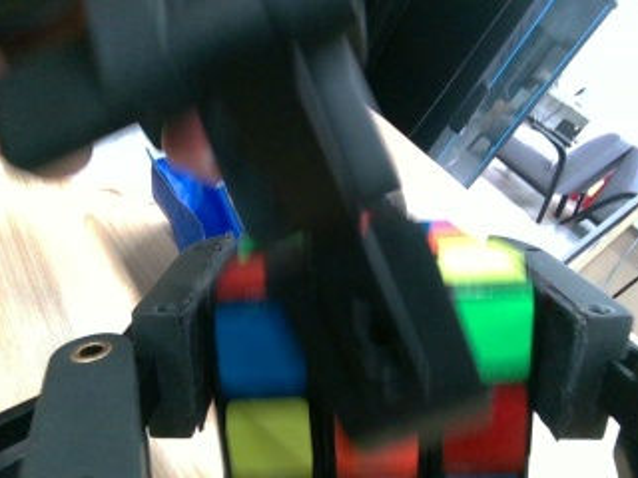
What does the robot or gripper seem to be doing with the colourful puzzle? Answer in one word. Manipulating
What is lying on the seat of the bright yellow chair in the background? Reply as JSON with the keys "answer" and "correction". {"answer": null, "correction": "The chair seating in the background is grey, not bright yellow."}
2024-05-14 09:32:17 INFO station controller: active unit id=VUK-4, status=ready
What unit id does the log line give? The id is VUK-4.
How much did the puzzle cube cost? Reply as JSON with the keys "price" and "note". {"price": null, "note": "The photo can't show what the cube cost."}
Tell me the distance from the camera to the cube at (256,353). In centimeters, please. 7.1 cm
